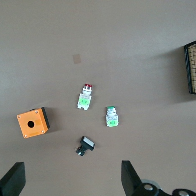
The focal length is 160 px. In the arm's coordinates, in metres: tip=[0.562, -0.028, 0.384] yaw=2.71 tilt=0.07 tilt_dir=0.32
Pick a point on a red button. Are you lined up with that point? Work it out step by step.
Red button: pixel (84, 97)
Where the gripper would land: (87, 107)
Offset right in the picture ≈ -0.009 m
Offset up in the picture ≈ 0.031 m
Picture right, in the arm's axes = (cos(yaw), sin(yaw)) = (cos(2.71), sin(2.71)) = (-0.908, 0.418)
Picture up, in the arm's axes = (-sin(yaw), cos(yaw)) = (-0.418, -0.908)
Move = offset right × picture right + offset up × picture up = -0.009 × (-0.908, 0.418) + 0.031 × (-0.418, -0.908) = (-0.005, -0.032) m
New position = tip + move = (0.562, -0.028) + (-0.005, -0.032) = (0.557, -0.060) m
Length of the move = √((-0.005)² + (-0.032)²) = 0.032 m
Lined up (within 0.02 m)? 0.032 ≥ 0.02, so no
